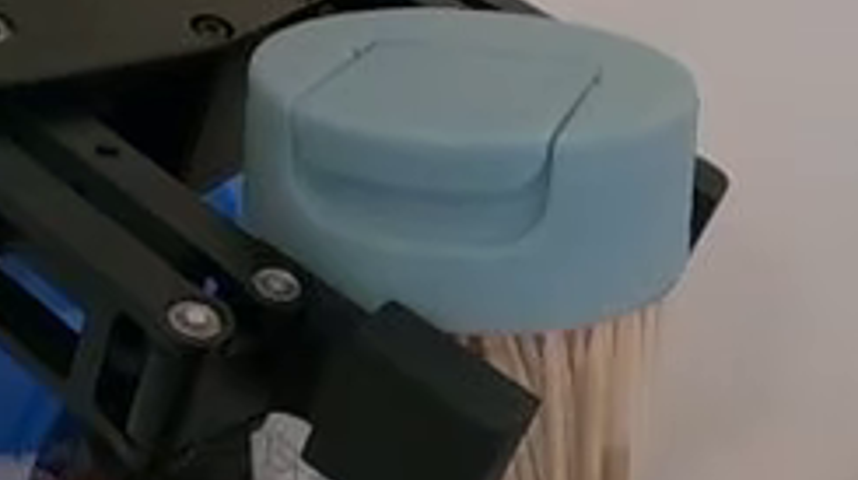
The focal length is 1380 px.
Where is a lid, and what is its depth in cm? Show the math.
Location: (478, 169)
Edges: (252, 156), (692, 187)
Apparent size = sqrt((692 - 252)**2 + (187 - 156)**2) = 441 px
Real size ~ 4.3 cm
Distance from the camera = focal length * real size / apparent size = 1380 * 4.3 / 441 = 13.5 cm
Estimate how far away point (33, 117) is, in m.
0.133
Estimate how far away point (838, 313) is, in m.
0.418
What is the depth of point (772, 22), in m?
0.439
